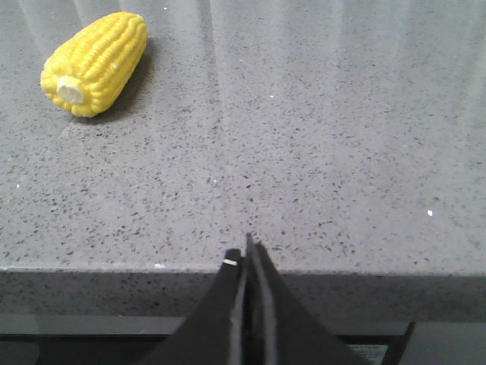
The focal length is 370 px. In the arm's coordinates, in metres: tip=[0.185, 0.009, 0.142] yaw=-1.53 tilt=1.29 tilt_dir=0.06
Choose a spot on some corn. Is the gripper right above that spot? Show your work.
Corn: pixel (86, 72)
Spot straight below the gripper: (258, 341)
Gap right in the picture ≈ -0.104 m
Gap up in the picture ≈ 0.167 m
Picture right, in the arm's axes = (cos(yaw), sin(yaw)) = (cos(-1.53), sin(-1.53)) = (0.041, -0.999)
Picture up, in the arm's axes = (-sin(yaw), cos(yaw)) = (0.999, 0.041)
Move = gap right × picture right + gap up × picture up = -0.104 × (0.041, -0.999) + 0.167 × (0.999, 0.041) = (0.163, 0.111) m
New position = tip + move = (0.185, 0.009) + (0.163, 0.111) = (0.348, 0.120) m
Length of the move = √(0.163² + 0.111²) = 0.197 m
Lined up (within 0.02 m)? 0.197 ≥ 0.02, so no
